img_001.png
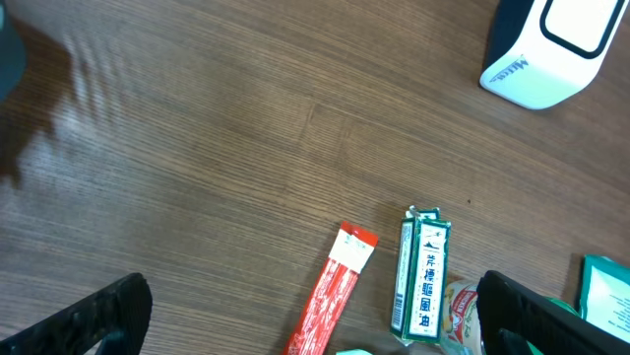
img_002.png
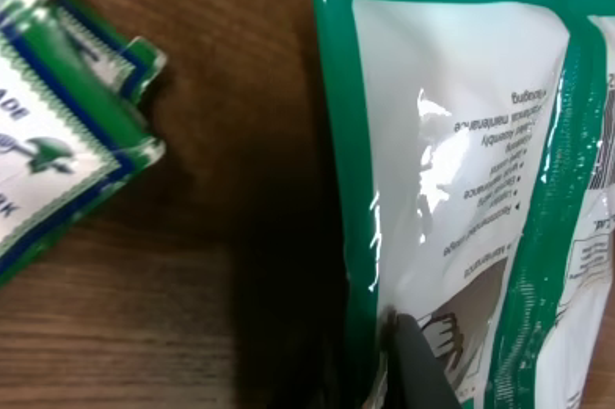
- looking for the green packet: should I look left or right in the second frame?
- left
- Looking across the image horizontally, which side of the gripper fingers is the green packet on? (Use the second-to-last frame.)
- right
